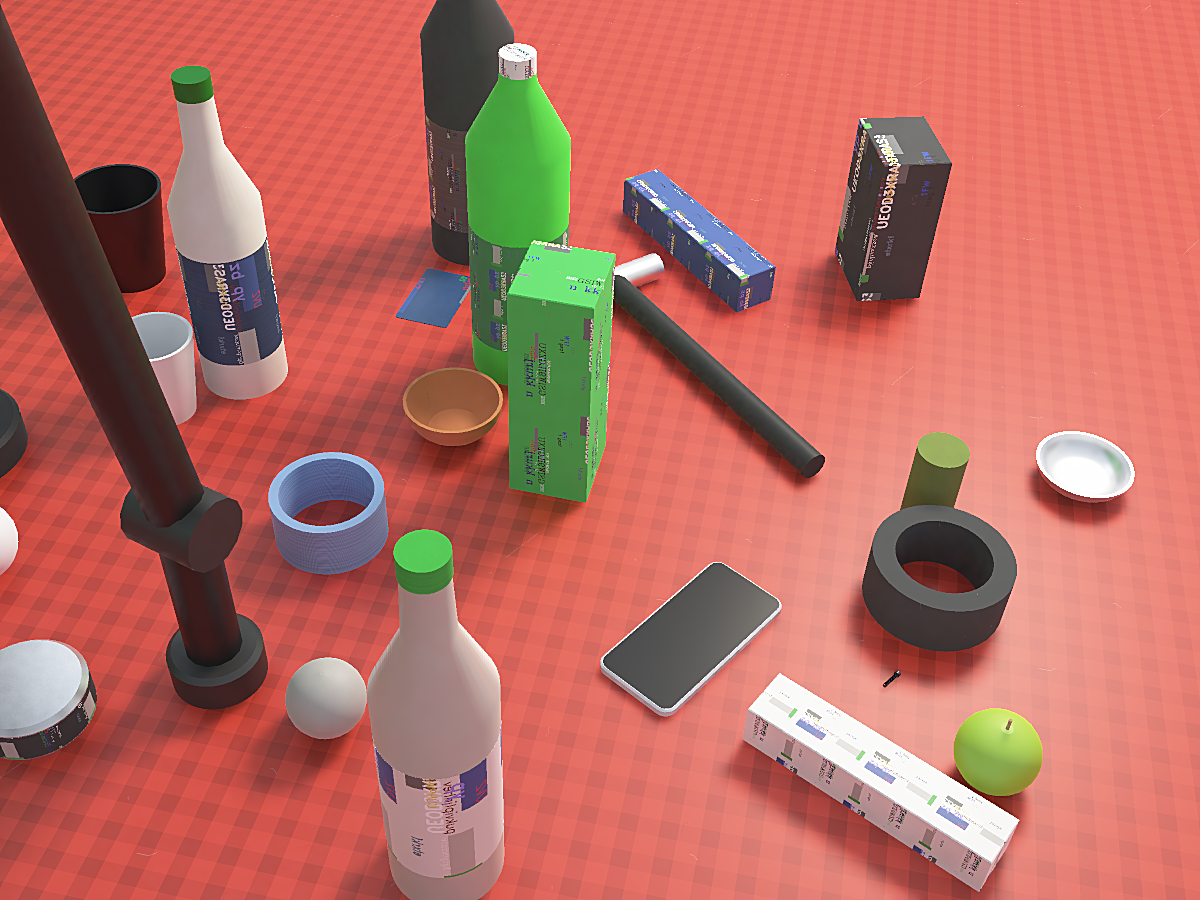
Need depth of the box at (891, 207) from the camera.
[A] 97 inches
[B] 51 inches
[B]

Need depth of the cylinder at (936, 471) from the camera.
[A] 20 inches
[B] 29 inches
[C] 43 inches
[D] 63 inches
[C]

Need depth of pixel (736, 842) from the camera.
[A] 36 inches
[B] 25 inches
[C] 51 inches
[A]

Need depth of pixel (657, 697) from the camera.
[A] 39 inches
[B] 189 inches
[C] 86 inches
[A]

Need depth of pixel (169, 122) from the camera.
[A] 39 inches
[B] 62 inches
[B]

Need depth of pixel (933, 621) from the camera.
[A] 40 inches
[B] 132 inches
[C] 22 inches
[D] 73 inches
[A]

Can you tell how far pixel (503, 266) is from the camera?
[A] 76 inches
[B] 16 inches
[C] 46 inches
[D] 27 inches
[C]

